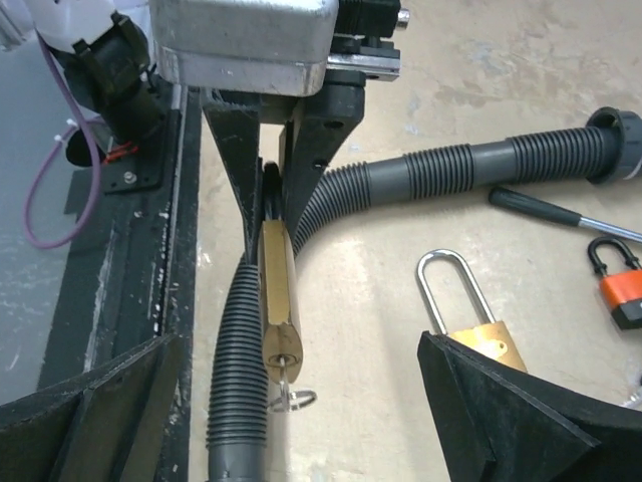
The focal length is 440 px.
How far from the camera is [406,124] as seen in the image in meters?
0.506

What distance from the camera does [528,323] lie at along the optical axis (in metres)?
0.371

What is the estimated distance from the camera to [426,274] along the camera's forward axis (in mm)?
406

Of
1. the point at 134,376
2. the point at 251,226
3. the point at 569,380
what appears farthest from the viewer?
the point at 569,380

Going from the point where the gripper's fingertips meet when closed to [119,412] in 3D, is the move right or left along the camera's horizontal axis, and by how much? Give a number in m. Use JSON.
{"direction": "left", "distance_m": 0.039}

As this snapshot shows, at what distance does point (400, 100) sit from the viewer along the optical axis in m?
0.526

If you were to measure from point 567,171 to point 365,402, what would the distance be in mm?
280

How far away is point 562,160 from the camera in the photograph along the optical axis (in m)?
0.406

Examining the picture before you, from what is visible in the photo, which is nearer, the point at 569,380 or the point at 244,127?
the point at 244,127

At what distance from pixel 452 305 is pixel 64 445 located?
35.3 centimetres

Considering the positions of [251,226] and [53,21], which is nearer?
[251,226]

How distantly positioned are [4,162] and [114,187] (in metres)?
0.189

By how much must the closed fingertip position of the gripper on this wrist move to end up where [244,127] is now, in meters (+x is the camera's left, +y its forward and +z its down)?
(0.022, 0.021, -0.081)

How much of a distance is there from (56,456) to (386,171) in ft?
1.236

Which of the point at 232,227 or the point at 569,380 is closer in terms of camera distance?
the point at 569,380

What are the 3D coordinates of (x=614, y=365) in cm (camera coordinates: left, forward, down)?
(-23.1, 34.7, 9.8)

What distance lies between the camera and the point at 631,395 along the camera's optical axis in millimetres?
333

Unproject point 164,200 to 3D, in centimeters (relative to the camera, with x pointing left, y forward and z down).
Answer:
(17.9, 48.9, -4.6)

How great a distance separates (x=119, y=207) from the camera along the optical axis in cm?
48.8

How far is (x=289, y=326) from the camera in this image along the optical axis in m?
0.163

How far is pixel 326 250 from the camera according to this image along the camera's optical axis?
433mm

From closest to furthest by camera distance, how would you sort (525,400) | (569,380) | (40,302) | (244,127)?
(525,400), (244,127), (569,380), (40,302)

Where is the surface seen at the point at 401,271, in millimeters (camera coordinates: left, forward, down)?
(-75, 410, 29)

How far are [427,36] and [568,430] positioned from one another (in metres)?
0.601

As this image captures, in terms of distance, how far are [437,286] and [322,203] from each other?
131mm

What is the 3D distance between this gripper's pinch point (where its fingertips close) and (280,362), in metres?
0.029

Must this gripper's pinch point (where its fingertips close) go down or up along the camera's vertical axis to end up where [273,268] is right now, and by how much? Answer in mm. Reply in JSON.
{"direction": "up", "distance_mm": 26}
